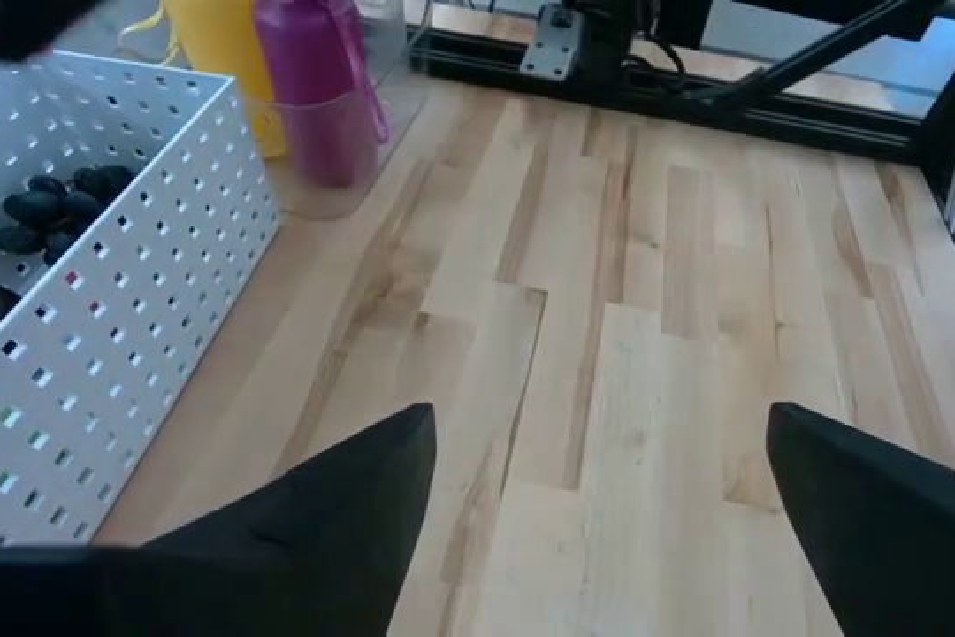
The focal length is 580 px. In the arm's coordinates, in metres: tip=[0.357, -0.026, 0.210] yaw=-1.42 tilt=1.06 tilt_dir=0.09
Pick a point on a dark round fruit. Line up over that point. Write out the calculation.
Dark round fruit: pixel (30, 206)
Going straight down, the gripper lands: below the picture
Error right in the picture ≈ -0.314 m
Error up in the picture ≈ 0.221 m
Picture right, in the arm's axes = (cos(yaw), sin(yaw)) = (cos(-1.42), sin(-1.42)) = (0.150, -0.989)
Picture up, in the arm's axes = (-sin(yaw), cos(yaw)) = (0.989, 0.150)
Move = error right * picture right + error up * picture up = -0.314 * (0.150, -0.989) + 0.221 * (0.989, 0.150) = (0.171, 0.344) m
Target = tip + move = (0.357, -0.026) + (0.171, 0.344) = (0.528, 0.318) m
Length of the move = sqrt(0.171^2 + 0.344^2) = 0.384 m
Lined up to begin with (within 0.02 m)? 0.384 >= 0.02, so no
